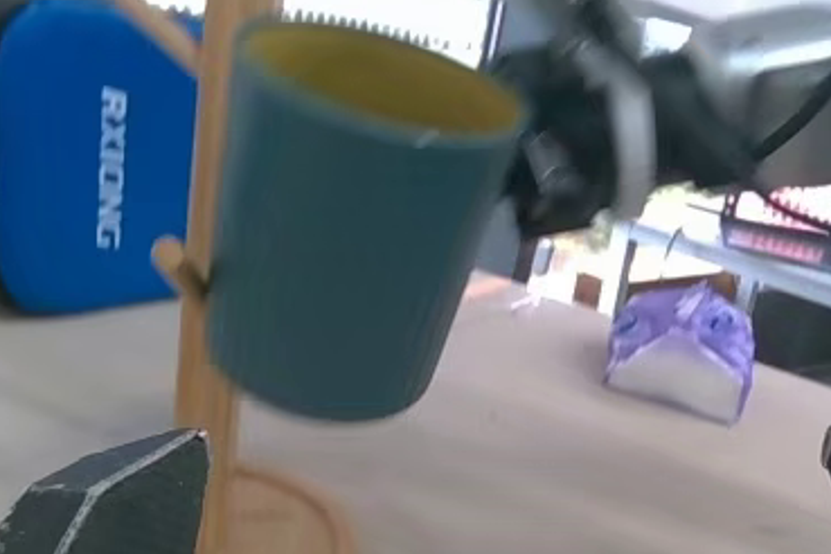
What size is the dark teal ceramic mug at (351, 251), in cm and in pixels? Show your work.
True size ≈ 10.9 cm
Edges: (324, 417), (387, 39)
Apparent size = √((387 - 324)² + (417 - 39)²) = 383 px
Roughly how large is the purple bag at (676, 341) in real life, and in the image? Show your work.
True size ≈ 10.4 cm
Edges: (613, 322), (753, 365)
Apparent size = √((753 - 613)² + (365 - 322)²) = 146 px
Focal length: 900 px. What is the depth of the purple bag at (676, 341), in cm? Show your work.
Depth = focal length × true size / apparent size = 900 × 10.4 / 146 = 64.1 cm
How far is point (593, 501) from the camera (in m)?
0.447
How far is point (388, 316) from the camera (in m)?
0.249
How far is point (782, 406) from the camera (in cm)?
64.7
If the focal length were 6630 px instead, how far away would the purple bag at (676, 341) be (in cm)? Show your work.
Depth = focal length × true size / apparent size = 6630 × 10.4 / 146 = 472.3 cm
